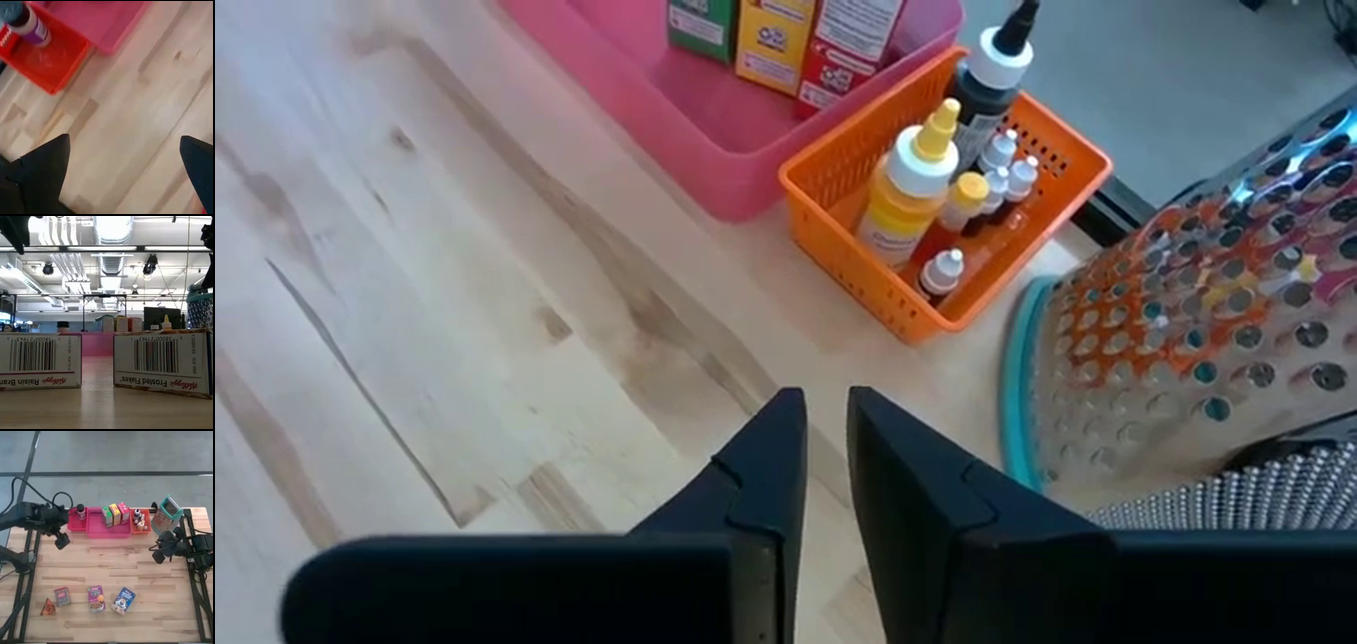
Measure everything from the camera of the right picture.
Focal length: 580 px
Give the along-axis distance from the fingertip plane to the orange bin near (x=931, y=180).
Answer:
14.6 centimetres ahead.
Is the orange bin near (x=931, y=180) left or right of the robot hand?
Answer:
For the orange bin near (x=931, y=180), it's right.
